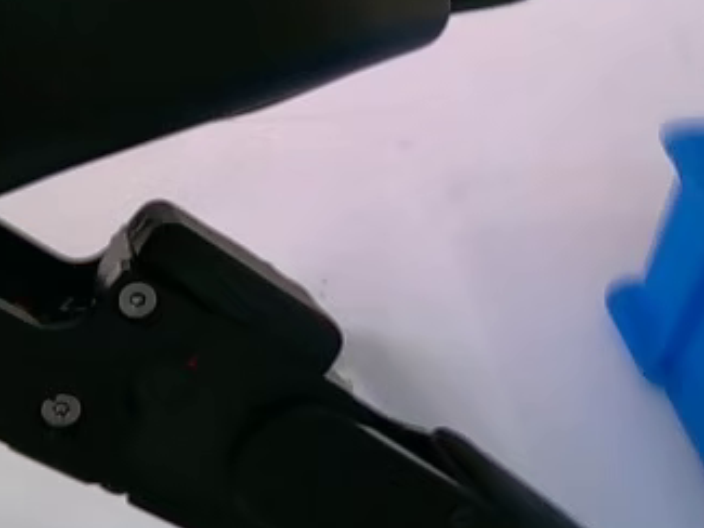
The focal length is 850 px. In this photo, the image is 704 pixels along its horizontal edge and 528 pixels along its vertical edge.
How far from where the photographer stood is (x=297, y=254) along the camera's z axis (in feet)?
0.881

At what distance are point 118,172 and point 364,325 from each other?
10.2 cm

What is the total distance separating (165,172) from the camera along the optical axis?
28.8cm

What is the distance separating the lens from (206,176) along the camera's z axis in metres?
0.289

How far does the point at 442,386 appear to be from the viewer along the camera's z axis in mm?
243

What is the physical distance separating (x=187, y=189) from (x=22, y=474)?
0.346 feet

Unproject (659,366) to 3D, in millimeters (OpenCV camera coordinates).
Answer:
(90, 30, 246)

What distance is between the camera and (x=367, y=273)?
26.6 centimetres

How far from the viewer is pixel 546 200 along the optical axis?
29.1 cm

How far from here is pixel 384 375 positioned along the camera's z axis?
0.243m

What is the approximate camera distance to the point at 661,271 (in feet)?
0.796

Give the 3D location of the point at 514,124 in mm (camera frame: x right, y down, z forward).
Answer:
(61, -52, 315)

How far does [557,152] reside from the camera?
0.307 m

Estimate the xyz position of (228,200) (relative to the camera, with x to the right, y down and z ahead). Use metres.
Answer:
(-0.041, -0.021, 0.282)
